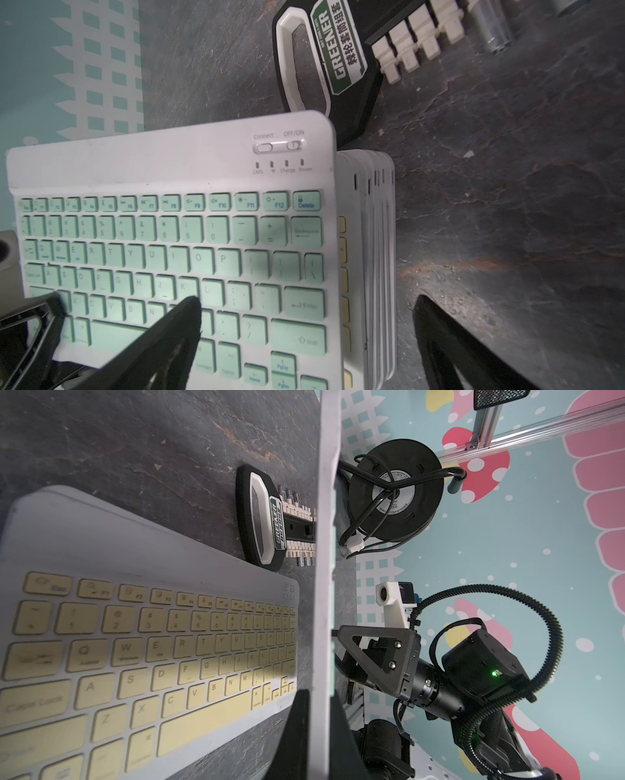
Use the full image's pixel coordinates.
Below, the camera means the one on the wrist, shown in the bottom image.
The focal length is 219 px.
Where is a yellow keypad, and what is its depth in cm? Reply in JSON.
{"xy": [151, 647], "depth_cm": 13.7}
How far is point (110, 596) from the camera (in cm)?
12.1
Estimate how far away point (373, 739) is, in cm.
38.5
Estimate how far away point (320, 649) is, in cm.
6.5
